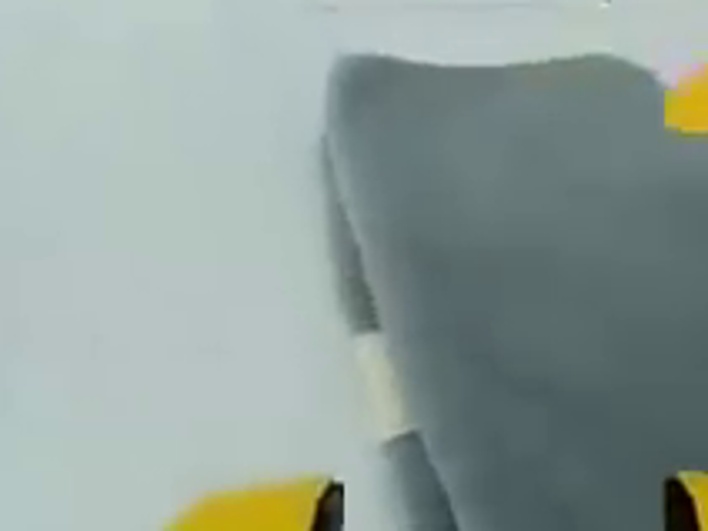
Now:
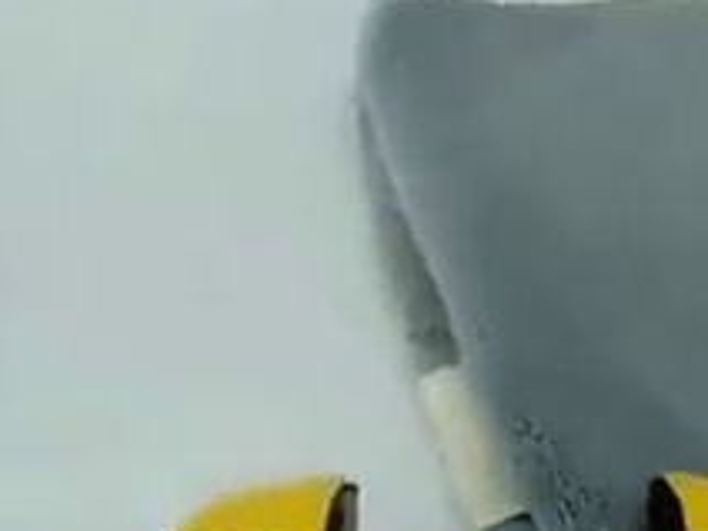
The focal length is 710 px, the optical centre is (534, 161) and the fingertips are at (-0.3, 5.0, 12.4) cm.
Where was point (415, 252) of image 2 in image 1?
[366, 289]
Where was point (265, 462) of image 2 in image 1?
[240, 465]
